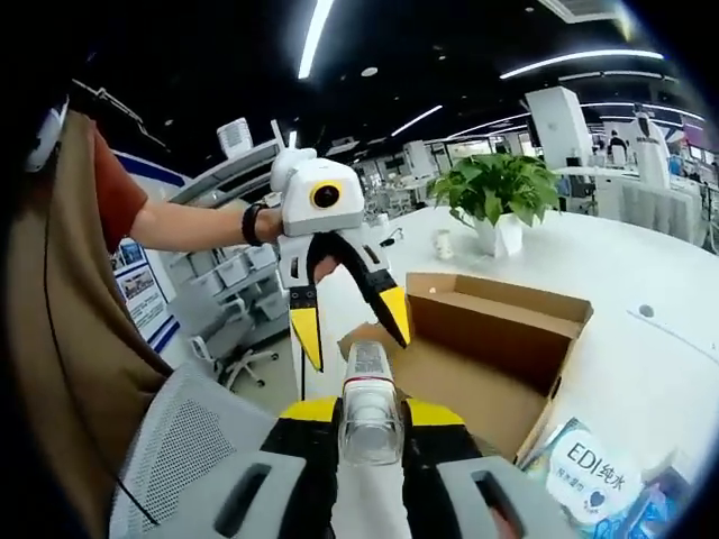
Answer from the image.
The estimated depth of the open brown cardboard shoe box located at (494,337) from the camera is 11.4 inches.
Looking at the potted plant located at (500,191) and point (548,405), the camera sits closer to point (548,405).
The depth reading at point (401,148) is 204.5 inches.
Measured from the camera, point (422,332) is 16.6 inches away.
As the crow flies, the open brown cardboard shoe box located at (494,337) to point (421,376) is 5.0 inches.
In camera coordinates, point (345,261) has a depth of 9.2 inches.
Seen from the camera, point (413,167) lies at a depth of 212.8 inches.
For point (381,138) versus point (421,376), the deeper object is point (381,138).
